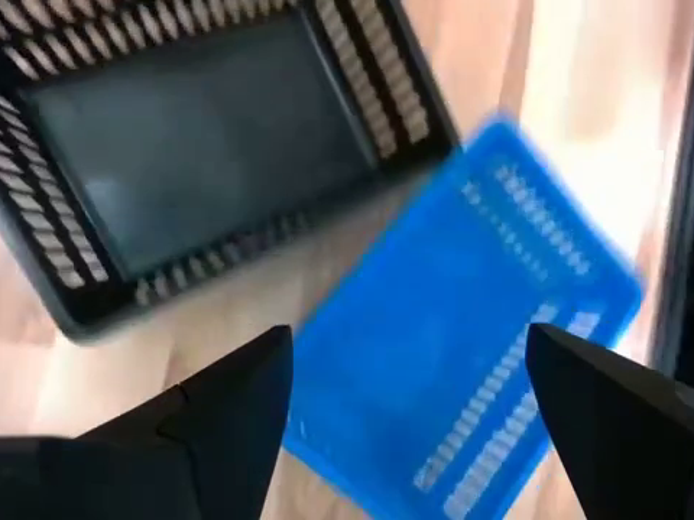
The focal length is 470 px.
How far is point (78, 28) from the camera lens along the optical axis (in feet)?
0.581

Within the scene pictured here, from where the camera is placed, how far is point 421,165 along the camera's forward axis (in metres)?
0.194

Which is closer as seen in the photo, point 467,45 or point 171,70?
point 171,70

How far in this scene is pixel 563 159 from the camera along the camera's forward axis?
27.4 cm

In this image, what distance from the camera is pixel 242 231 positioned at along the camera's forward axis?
0.211m

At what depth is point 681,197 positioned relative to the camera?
30.2cm

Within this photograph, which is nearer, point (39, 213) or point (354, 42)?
point (39, 213)

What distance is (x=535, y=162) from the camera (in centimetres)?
19.5

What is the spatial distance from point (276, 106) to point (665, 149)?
0.849 feet

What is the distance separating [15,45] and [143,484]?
18.1 centimetres

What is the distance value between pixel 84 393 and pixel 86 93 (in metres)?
0.121

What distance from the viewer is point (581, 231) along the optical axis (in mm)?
207

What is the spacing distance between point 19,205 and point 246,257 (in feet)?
0.229

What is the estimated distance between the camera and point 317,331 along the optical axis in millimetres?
171

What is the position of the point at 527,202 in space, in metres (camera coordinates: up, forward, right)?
(0.026, 0.214, 0.084)

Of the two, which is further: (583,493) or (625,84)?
(625,84)

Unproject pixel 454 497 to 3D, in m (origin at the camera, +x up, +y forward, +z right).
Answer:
(-0.106, 0.204, 0.048)
